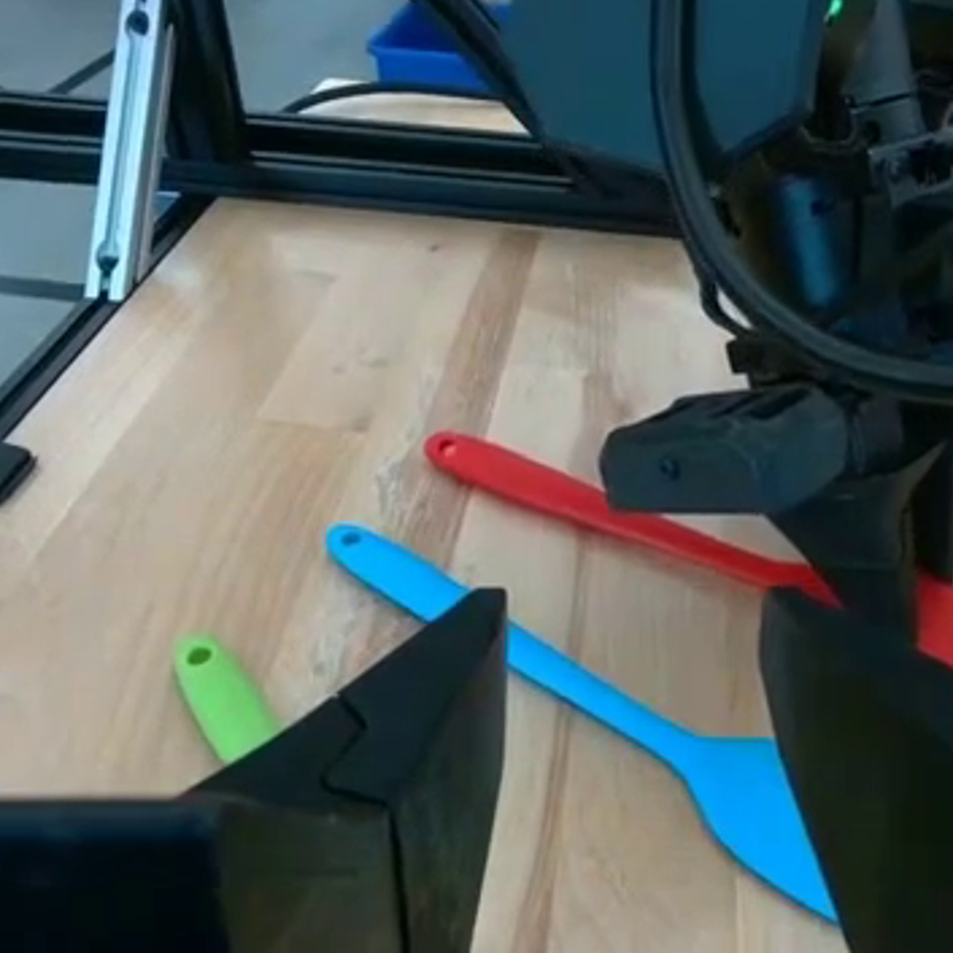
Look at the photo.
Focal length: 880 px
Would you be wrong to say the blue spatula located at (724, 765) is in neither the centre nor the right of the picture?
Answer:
Yes.
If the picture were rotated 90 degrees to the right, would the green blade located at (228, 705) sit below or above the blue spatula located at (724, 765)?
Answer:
Above.
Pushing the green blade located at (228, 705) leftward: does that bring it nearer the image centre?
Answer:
No.
